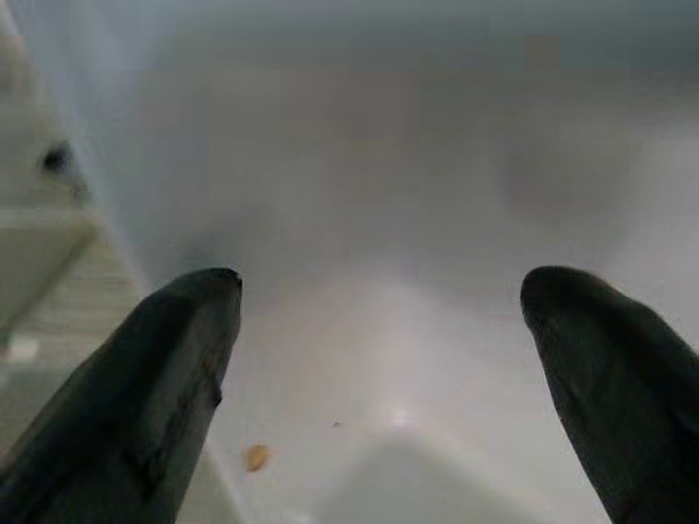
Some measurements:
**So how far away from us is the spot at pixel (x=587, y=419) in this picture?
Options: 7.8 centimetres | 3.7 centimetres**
7.8 centimetres

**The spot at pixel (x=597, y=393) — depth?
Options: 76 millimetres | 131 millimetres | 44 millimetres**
76 millimetres

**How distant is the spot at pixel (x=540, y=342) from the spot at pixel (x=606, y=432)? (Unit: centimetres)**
2.1 centimetres

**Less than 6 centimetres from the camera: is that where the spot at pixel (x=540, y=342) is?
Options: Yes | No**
No

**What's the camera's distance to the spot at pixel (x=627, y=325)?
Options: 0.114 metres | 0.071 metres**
0.071 metres

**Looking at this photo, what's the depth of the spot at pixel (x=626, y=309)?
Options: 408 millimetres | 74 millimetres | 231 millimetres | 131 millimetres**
74 millimetres

